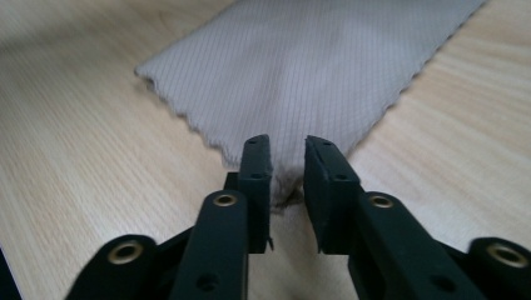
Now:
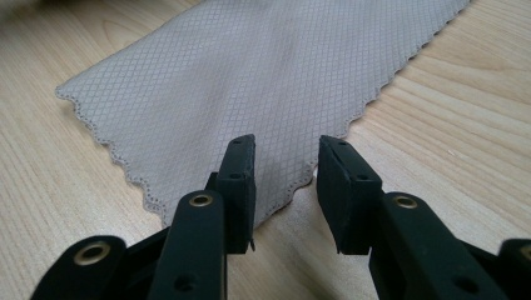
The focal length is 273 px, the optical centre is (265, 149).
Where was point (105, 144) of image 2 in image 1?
[182, 115]
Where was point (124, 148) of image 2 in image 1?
[199, 117]
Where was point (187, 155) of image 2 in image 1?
[256, 122]
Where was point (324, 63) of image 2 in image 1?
[370, 43]
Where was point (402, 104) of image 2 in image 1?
[445, 76]
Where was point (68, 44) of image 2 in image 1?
[131, 33]
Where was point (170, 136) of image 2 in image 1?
[239, 107]
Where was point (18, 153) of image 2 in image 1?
[104, 124]
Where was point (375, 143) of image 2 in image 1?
[424, 109]
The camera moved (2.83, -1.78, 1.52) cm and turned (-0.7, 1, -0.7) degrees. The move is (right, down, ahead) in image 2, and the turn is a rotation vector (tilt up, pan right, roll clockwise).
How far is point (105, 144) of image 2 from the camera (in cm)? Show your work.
Match in image 1: (182, 115)
Lens distortion: small
Without the rotation = (182, 115) rotated by (0.7, -1, 0.7) degrees = (177, 110)
Disparity in x = 177 - 105 = 72 px
Pixels from centre = 177 - 265 = -88 px
Depth = (focal length × move right - pixels from centre × move ahead) / disparity = (273 × 2.83 - (-88) × 1.52) / 72 = (772.59 - (-133.76)) / 72 = 906.35 / 72 = 12.6 cm
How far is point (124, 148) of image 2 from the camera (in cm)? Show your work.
Match in image 1: (199, 117)
Lens distortion: small
Without the rotation = (199, 117) rotated by (0.7, -1, 0.7) degrees = (194, 113)
Disparity in x = 194 - 124 = 70 px
Pixels from centre = 194 - 265 = -71 px
Depth = (focal length × move right - pixels from centre × move ahead) / disparity = (273 × 2.83 - (-71) × 1.52) / 70 = (772.59 - (-107.92)) / 70 = 880.51 / 70 = 12.6 cm
